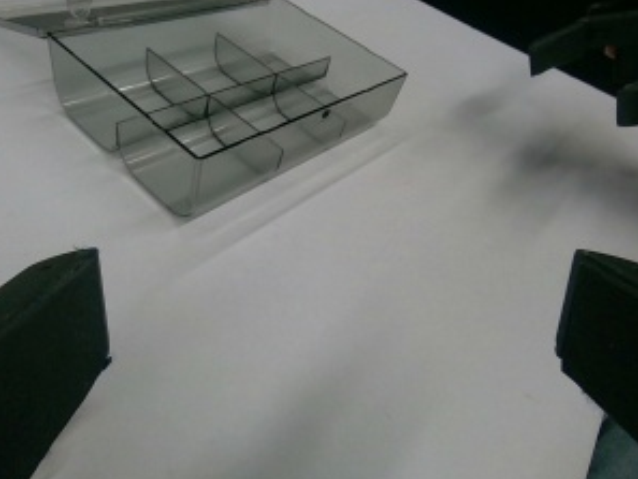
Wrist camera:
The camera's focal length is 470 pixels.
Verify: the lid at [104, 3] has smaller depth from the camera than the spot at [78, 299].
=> Nope
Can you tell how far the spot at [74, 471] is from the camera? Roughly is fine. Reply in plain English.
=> The depth is 15 cm.
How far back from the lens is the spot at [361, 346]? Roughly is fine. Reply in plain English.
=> The depth is 22 cm.
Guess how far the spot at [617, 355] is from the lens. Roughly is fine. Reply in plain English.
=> 8 cm.
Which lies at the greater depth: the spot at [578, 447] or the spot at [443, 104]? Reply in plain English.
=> the spot at [443, 104]
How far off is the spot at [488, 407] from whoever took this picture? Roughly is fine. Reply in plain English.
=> Depth: 22 cm.
